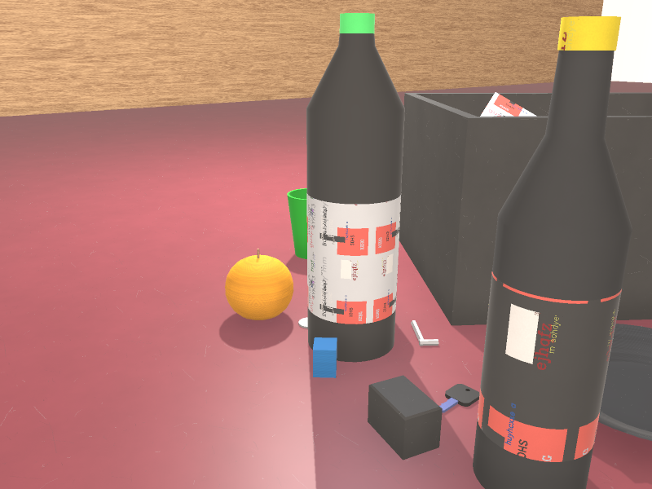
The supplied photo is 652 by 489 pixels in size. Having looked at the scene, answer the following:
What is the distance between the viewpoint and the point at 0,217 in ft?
3.358

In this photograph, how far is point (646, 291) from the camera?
641 millimetres

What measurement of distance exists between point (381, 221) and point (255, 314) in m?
0.183

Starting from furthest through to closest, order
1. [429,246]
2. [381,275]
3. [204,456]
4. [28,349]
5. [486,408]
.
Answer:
[429,246] → [28,349] → [381,275] → [204,456] → [486,408]

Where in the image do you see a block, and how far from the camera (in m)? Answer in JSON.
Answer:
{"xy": [404, 416], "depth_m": 0.420}

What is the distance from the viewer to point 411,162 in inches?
32.10

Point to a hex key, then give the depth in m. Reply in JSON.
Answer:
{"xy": [420, 337], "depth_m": 0.600}

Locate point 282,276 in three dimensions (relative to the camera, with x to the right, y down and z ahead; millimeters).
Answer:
(-46, 34, 624)

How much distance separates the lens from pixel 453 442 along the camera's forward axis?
449 millimetres

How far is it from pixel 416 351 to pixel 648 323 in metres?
0.270

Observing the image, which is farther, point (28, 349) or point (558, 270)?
point (28, 349)

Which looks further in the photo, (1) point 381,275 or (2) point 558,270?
(1) point 381,275

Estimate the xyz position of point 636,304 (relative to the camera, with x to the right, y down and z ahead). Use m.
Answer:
(0.338, 0.065, 0.645)

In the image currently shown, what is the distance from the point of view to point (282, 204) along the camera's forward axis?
110.8cm

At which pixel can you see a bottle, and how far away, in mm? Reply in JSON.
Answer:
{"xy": [354, 197], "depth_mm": 511}

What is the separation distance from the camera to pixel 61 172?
1378 mm

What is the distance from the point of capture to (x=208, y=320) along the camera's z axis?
2.118 feet

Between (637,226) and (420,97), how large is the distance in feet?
1.029

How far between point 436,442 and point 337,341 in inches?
5.89

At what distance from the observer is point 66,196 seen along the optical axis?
45.68 inches
